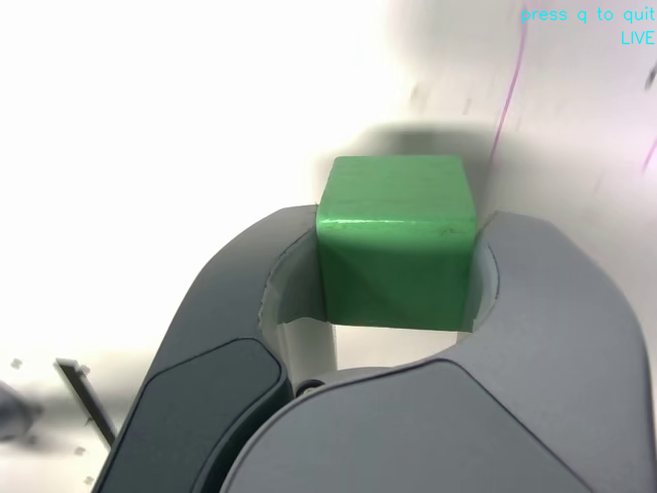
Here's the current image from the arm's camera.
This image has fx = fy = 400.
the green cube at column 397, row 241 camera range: 0.10 m.
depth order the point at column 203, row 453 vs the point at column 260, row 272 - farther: The point at column 260, row 272.
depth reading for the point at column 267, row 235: 0.10 m.
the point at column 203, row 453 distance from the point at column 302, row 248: 0.05 m.
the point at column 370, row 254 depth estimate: 0.10 m.
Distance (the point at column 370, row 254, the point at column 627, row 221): 0.15 m.
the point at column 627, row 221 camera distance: 0.18 m.
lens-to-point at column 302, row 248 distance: 0.10 m.
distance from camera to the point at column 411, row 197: 0.10 m.
